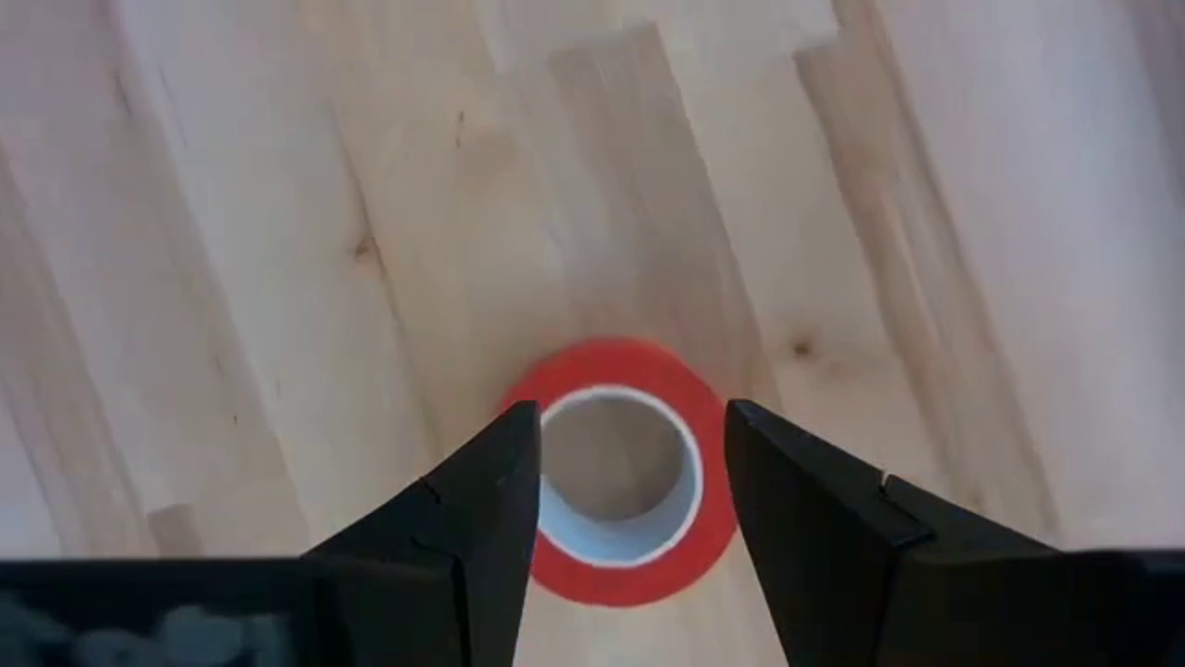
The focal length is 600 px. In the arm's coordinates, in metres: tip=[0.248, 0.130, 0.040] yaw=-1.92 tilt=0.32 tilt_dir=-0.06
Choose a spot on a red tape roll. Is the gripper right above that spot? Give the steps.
Red tape roll: at (615, 564)
Spot straight below the gripper: (648, 408)
Gap right in the image ≈ -0.007 m
Gap up in the image ≈ -0.036 m
Image right, in the arm's axes = (cos(yaw), sin(yaw)) = (cos(-1.92), sin(-1.92)) = (-0.342, -0.940)
Image up, in the arm's axes = (-sin(yaw), cos(yaw)) = (0.940, -0.342)
Move = gap right × image right + gap up × image up = -0.007 × (-0.342, -0.940) + (-0.036) × (0.940, -0.342) = (-0.031, 0.019) m
Goal = tip + move = (0.248, 0.130) + (-0.031, 0.019) = (0.217, 0.149) m
Distance to move = √((-0.031)² + 0.019²) = 0.036 m
Lined up (within 0.02 m)? 0.036 ≥ 0.02, so no
